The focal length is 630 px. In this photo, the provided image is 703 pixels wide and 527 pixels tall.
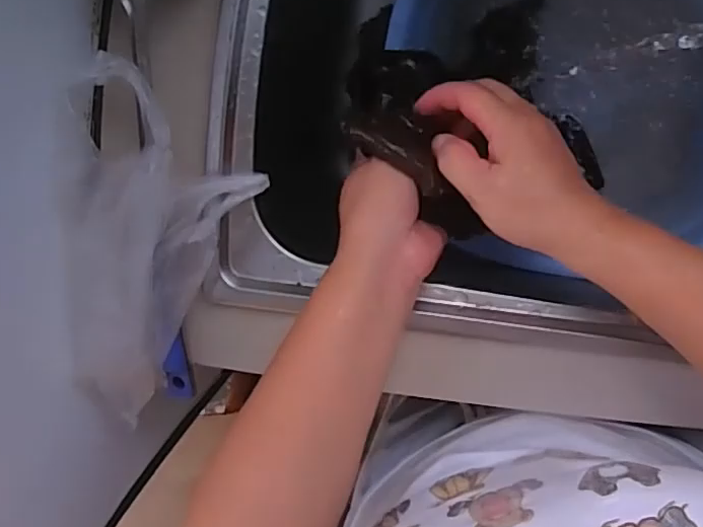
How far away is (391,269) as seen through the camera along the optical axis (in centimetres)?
36.4

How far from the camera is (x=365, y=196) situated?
0.372m

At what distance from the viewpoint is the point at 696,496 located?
228mm

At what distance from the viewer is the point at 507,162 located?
1.102ft

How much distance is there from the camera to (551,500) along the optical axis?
10.19 inches

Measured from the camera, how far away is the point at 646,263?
12.35 inches

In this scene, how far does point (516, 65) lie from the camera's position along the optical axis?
0.509m

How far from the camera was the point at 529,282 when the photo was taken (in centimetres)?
44.7
